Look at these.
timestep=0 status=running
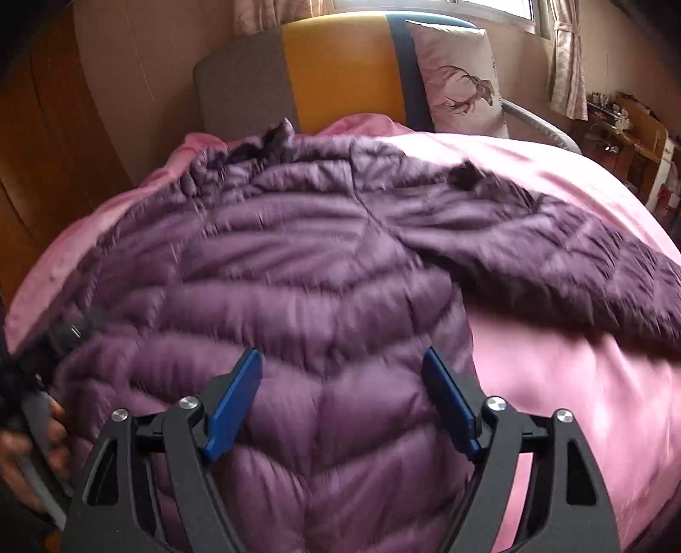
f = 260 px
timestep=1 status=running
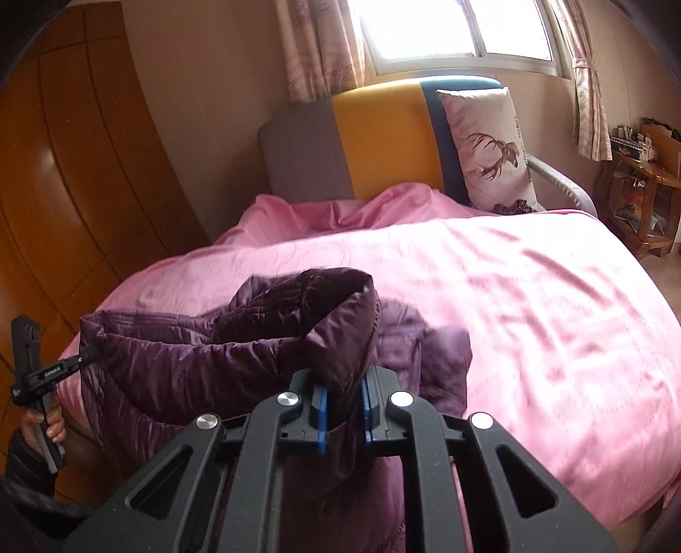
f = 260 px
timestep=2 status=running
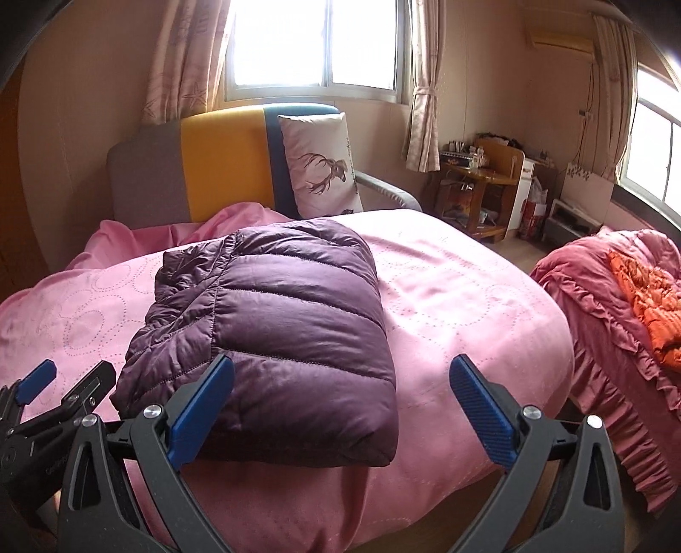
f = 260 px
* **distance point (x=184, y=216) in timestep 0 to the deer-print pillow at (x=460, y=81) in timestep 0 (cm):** 87
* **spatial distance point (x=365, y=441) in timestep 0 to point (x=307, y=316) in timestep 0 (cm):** 8
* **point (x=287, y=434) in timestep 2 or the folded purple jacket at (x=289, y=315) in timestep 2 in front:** point (x=287, y=434) in timestep 2
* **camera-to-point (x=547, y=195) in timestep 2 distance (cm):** 178
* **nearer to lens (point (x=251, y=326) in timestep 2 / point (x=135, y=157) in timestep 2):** point (x=251, y=326) in timestep 2
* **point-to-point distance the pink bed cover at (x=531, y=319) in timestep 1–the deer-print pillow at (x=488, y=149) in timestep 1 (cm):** 77
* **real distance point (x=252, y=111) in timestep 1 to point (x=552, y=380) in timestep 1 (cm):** 159
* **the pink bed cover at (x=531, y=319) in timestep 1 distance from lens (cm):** 27
